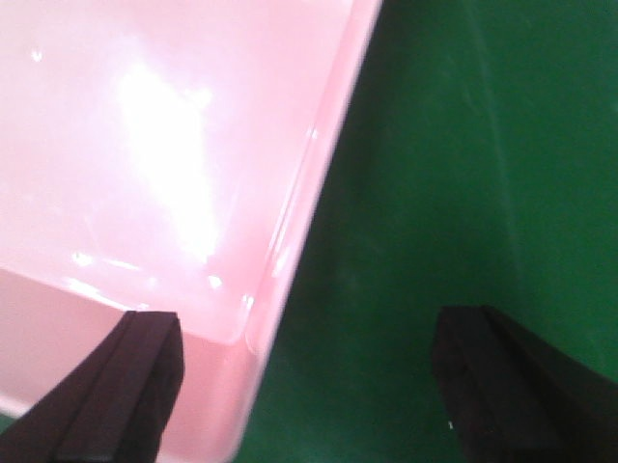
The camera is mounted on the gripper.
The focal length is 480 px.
Input: Looking at this photo, what's the depth of point (174, 332) (inches)? Roughly is fine. Just the number.
Output: 4
Input: What's the depth of point (22, 357) in this frame (inches)? Roughly is fine. Just the number.
Output: 8
Input: Which is closer to where the photo was taken from, point (303, 172) or point (520, 395)?
Output: point (520, 395)
Input: Estimate the camera's range to point (600, 117). Use inches. Roughly is fine. Just the number.
Output: 10
Input: Based on this photo, what's the distance between point (22, 357) and point (600, 117) (inches)? Roughly is fine. Just the number.
Output: 12
